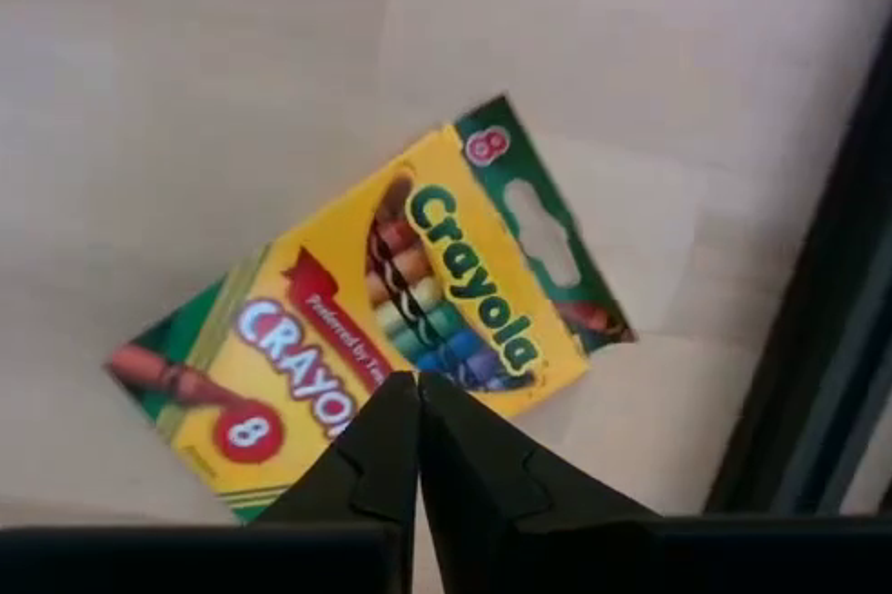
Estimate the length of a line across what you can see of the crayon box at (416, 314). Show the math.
True span ≈ 11.5 cm
Edges: (195, 467), (567, 211)
Apparent span = √((567 - 195)² + (467 - 211)²) = 452 px
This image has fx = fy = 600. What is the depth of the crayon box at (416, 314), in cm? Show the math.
Depth = focal length · true span / apparent span = 600 · 11.5 / 452 = 15.3 cm
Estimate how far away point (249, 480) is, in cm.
15.4
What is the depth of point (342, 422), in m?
0.151
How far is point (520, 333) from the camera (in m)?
0.148
